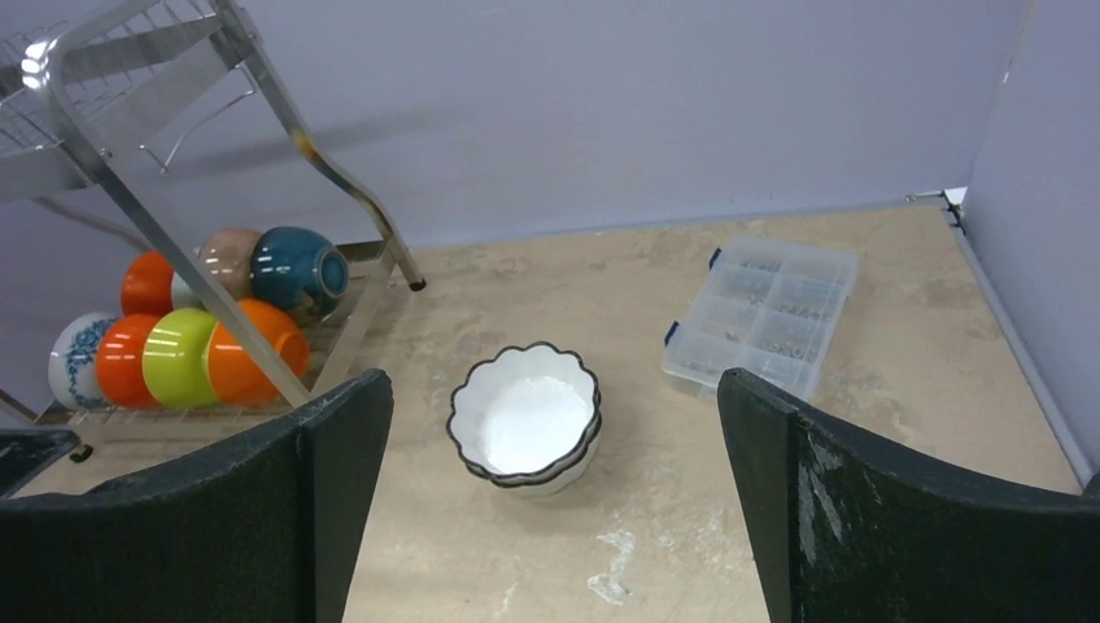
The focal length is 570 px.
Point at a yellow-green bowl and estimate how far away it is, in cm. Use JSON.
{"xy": [173, 362], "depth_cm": 57.4}
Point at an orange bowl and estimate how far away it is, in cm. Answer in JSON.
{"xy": [119, 377], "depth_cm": 59.5}
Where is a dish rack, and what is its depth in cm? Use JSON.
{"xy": [104, 74], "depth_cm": 57.4}
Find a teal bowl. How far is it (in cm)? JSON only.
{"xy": [300, 265], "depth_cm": 63.6}
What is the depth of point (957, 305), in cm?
55.2
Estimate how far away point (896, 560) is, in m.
0.072
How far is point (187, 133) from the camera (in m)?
0.775
